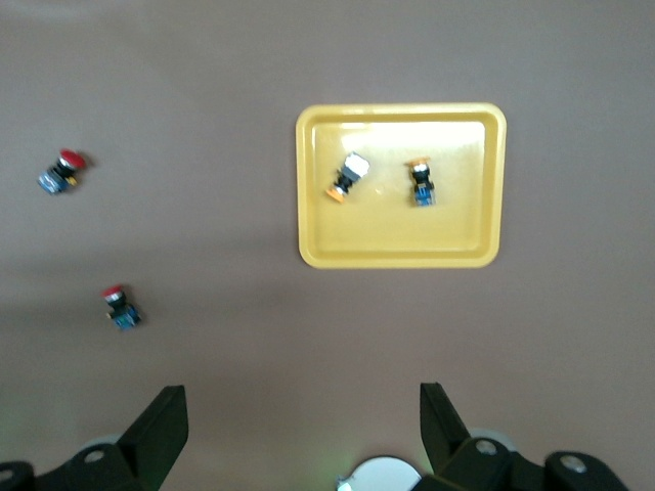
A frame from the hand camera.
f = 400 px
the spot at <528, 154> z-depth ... 0.649 m
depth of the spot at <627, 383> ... 0.714 m
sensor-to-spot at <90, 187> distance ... 0.696 m
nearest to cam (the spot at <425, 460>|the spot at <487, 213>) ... the spot at <487, 213>
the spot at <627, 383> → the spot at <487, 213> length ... 0.415 m
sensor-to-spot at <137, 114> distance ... 0.668 m
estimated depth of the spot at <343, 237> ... 0.692 m
